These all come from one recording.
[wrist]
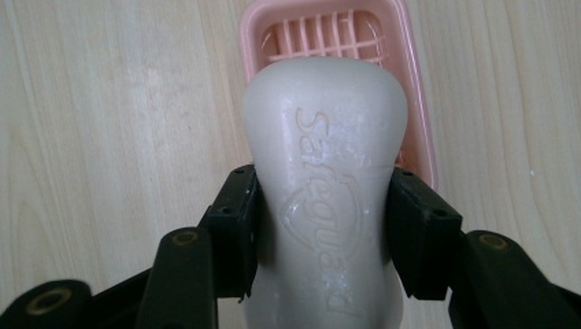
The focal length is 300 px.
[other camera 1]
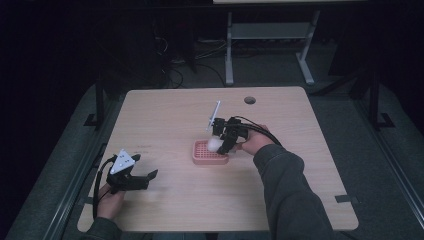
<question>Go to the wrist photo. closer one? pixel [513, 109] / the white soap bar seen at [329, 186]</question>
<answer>The white soap bar seen at [329, 186].</answer>
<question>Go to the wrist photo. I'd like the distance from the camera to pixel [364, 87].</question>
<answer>About 7.0 centimeters.</answer>
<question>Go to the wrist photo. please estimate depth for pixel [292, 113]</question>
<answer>About 6.9 centimeters.</answer>
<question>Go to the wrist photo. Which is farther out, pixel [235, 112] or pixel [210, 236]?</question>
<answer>Pixel [235, 112].</answer>
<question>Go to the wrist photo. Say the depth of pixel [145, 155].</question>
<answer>About 17.5 centimeters.</answer>
